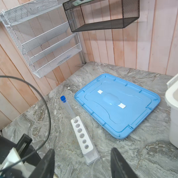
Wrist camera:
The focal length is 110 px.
Operator: How far would my fingertips travel in a straight line to get to the white six-hole rack at column 82, row 136, in inches? A rough figure will do. Answer in a sentence.
Robot: That's about 12 inches.
